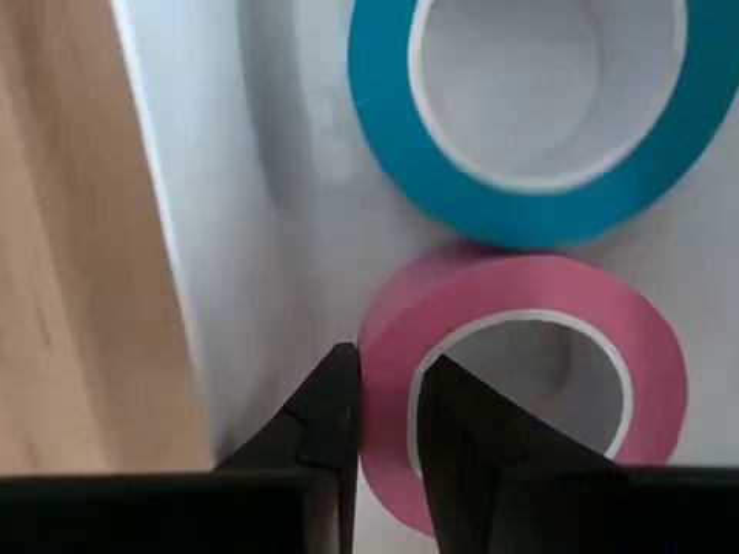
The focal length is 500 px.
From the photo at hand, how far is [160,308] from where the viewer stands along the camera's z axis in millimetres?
119

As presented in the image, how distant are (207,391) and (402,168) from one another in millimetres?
79

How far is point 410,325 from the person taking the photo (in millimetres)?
90

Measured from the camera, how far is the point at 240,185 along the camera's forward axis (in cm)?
10.8

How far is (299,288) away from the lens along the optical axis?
11.5 cm

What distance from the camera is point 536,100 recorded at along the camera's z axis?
0.098 meters

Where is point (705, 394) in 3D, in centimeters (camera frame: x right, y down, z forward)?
(8.1, 2.9, 12.4)

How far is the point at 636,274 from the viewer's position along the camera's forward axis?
0.375 ft

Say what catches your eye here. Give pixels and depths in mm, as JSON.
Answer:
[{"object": "blue tape", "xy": [548, 114], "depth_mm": 98}, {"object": "pink tape", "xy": [527, 383], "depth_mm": 118}]

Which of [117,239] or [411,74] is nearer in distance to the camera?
[411,74]

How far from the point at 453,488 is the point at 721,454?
3.78 inches

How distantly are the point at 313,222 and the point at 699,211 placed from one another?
0.083m

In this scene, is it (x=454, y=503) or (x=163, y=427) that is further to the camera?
(x=163, y=427)

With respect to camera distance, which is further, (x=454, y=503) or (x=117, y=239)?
(x=117, y=239)

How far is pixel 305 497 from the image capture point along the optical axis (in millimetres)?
37

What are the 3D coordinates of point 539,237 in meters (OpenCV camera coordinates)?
(0.030, -0.007, 0.090)

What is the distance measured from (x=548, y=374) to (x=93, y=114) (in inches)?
4.65

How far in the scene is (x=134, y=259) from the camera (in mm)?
115
